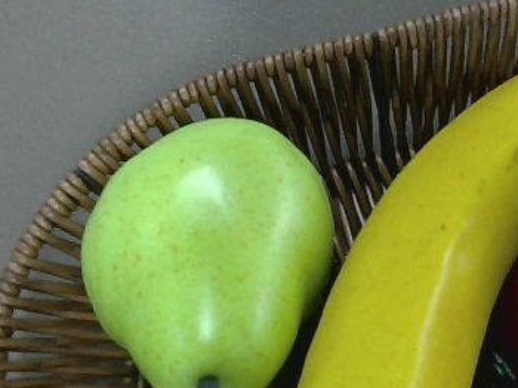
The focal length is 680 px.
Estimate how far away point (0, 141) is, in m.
0.259
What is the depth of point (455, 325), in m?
0.153
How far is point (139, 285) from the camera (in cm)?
17.1
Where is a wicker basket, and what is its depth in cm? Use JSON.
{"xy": [358, 101], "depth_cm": 23.0}
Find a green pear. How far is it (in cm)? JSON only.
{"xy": [207, 242], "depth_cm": 17.0}
